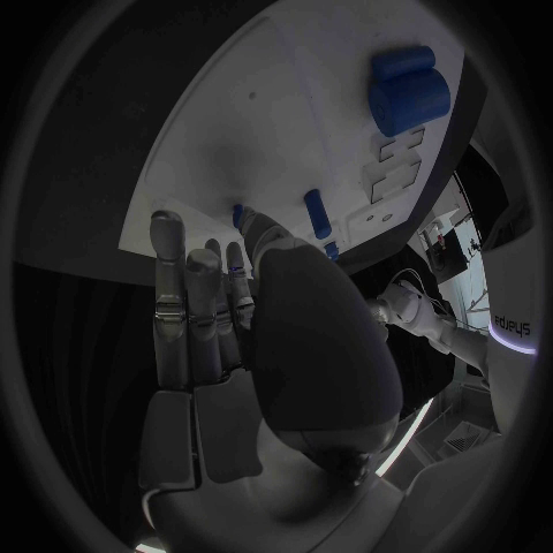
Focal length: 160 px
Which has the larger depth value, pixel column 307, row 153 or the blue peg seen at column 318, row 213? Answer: blue peg seen at column 318, row 213
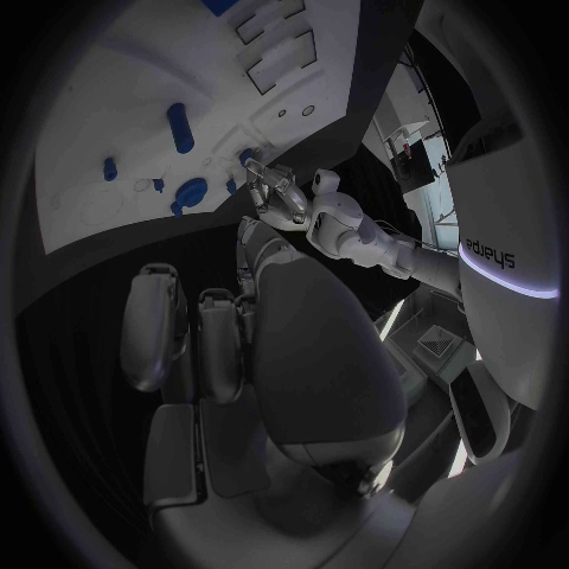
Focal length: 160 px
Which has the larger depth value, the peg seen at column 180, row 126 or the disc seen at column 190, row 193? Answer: disc
